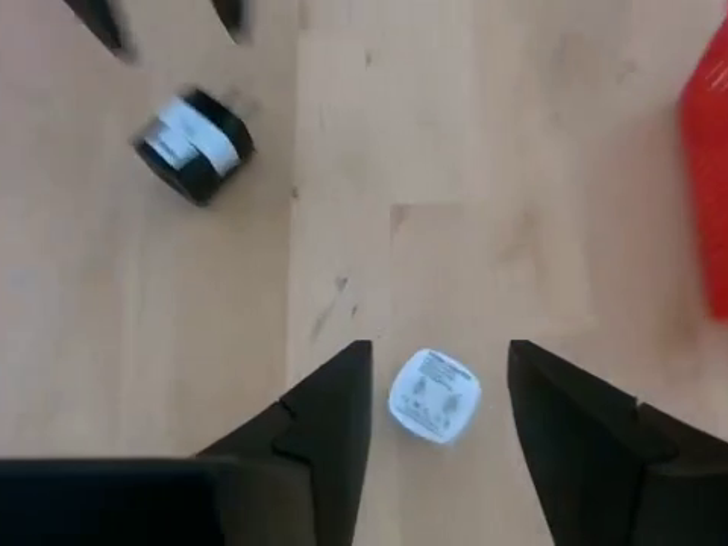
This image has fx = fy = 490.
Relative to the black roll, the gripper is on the right.
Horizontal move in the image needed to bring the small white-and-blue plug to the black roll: left.
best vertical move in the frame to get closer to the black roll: up
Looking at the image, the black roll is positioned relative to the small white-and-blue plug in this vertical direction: up.
